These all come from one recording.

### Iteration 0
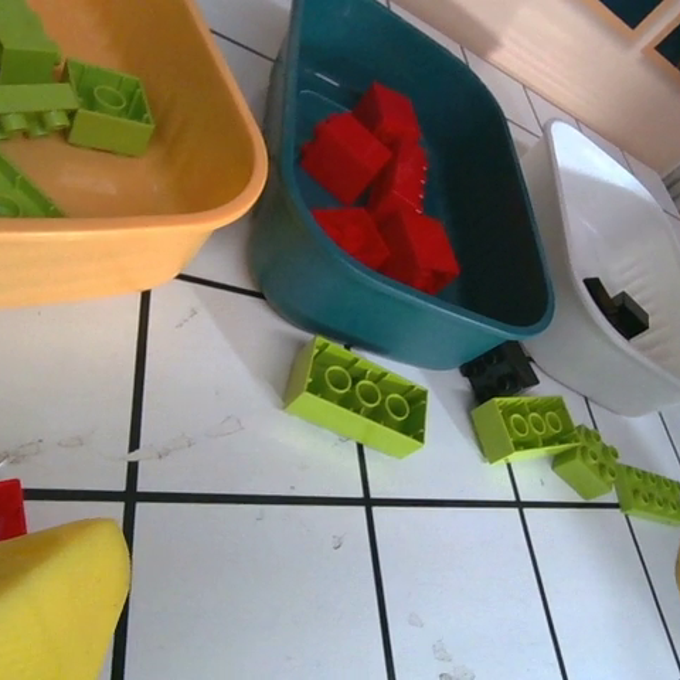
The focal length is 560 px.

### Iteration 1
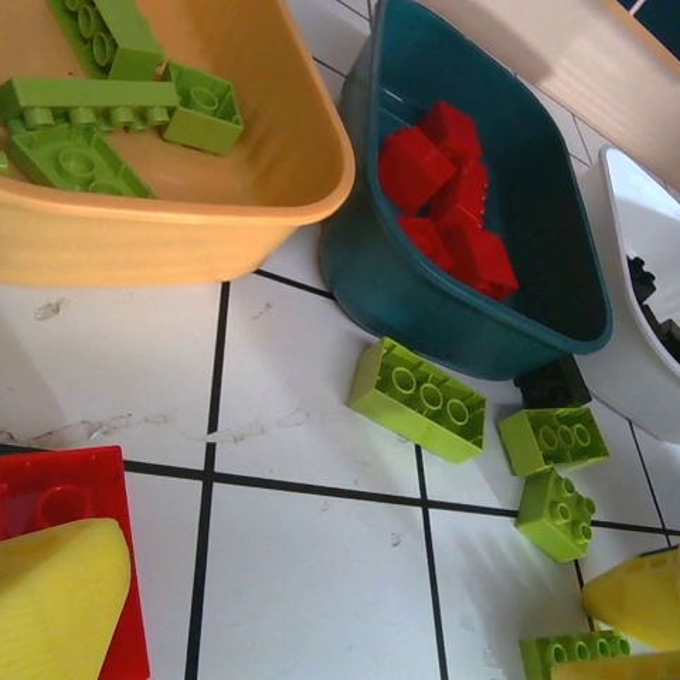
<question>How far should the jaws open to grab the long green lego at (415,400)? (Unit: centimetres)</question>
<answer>4 cm.</answer>
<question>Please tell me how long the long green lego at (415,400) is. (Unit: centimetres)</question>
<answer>7 cm.</answer>
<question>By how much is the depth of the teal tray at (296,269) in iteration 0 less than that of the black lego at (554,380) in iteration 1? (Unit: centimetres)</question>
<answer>8 cm.</answer>
